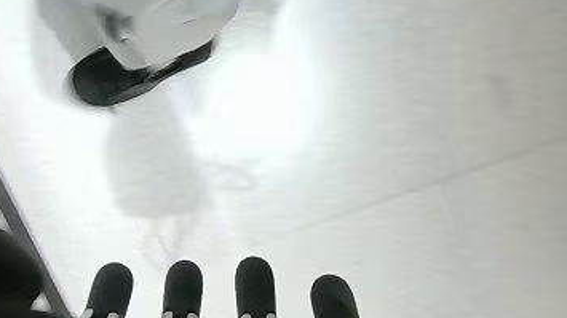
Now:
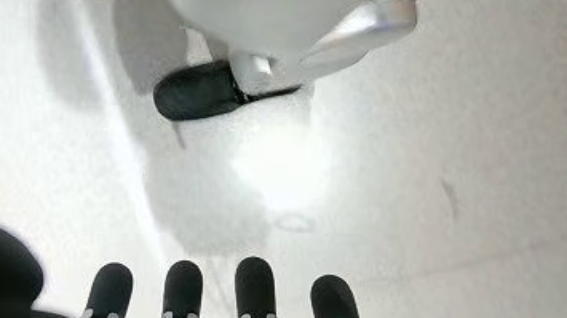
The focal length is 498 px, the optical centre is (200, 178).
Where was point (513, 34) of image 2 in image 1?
out of view
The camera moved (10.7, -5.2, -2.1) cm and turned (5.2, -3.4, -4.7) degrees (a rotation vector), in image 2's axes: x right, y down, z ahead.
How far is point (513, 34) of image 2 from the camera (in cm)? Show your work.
Same point in image 1: out of view, so can't triangulate
Estimated depth ≈ 66.2 cm
